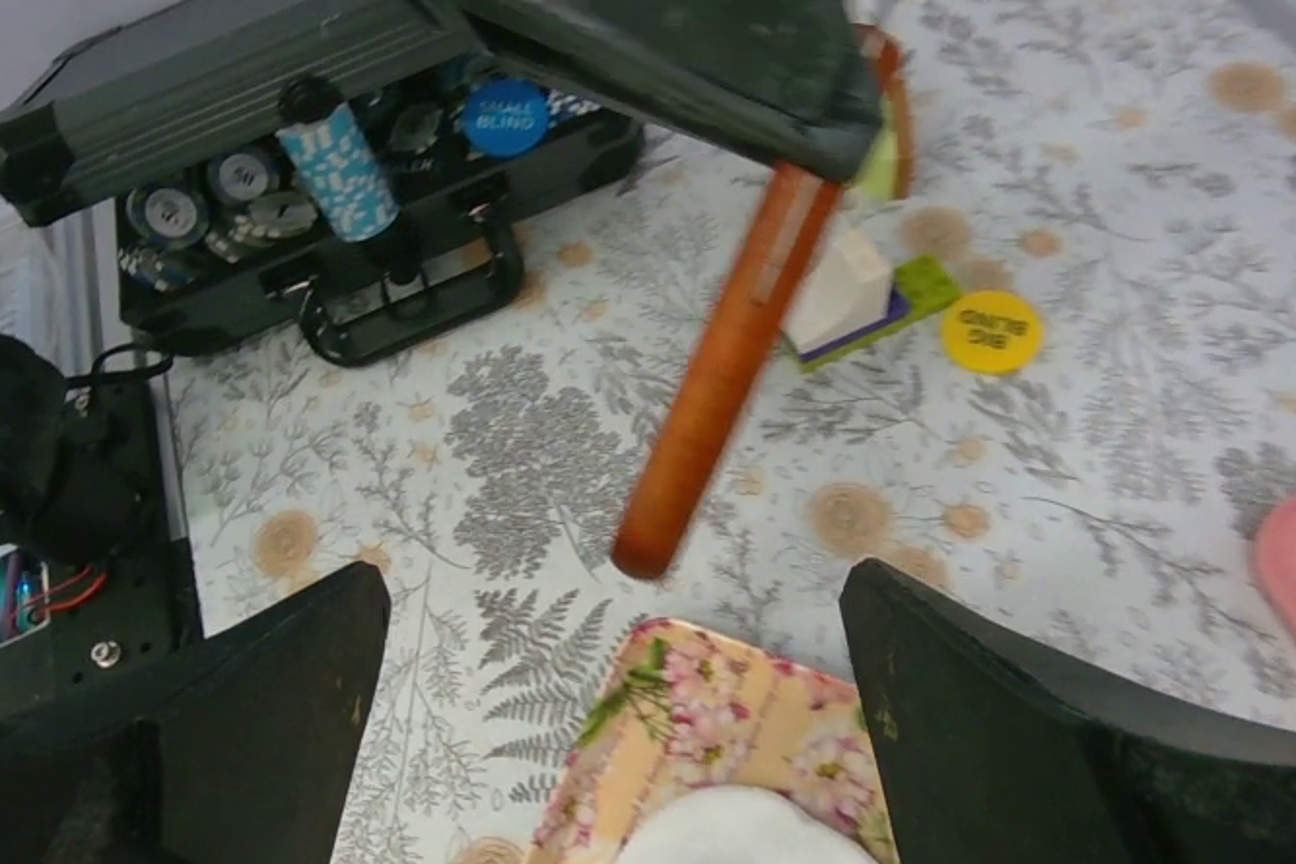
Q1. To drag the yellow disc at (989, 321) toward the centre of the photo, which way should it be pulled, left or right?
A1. left

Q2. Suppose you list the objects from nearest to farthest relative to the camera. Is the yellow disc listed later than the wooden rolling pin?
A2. yes

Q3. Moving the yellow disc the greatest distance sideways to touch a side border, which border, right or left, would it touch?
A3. left

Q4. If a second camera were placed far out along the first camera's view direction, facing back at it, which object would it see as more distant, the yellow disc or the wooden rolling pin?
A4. the wooden rolling pin

